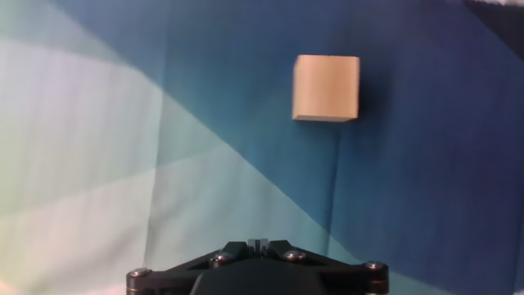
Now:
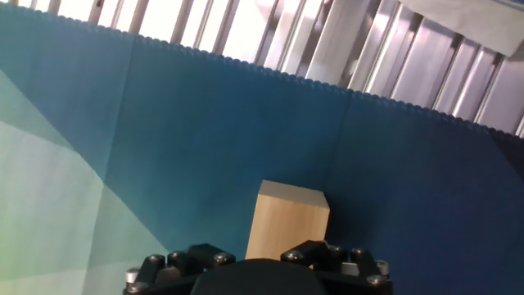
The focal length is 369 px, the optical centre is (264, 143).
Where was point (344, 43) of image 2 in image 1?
out of view
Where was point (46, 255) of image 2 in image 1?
[116, 163]
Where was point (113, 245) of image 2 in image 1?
[175, 144]
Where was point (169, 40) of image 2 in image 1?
out of view
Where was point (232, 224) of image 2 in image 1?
[275, 108]
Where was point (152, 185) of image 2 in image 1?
[203, 87]
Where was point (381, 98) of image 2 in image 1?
out of view
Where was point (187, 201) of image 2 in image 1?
[234, 95]
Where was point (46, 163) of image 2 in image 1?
[110, 82]
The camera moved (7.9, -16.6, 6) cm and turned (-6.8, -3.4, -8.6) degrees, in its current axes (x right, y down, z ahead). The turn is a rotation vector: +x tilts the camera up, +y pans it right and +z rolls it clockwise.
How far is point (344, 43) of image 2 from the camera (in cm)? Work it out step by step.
Match in image 1: out of view, so can't triangulate
Estimated depth ≈ 34.0 cm
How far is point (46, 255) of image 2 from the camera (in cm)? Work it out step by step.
Match in image 1: (116, 163)
Lens distortion: small
With the camera's turn undone = (116, 163) rotated by (6.8, 3.4, 8.6) degrees = (142, 99)
Parallax in y = 99 - 255 = -156 px
Pixels from centre = 99 - 143 = -44 px
Depth = (focal length · move down - pixels from centre · move ahead) / parallax = (369 · (-16.6) - (-44) · 6) / (-156) = (-6125.4 - (-264)) / (-156) = -5861.4 / (-156) = 37.6 cm
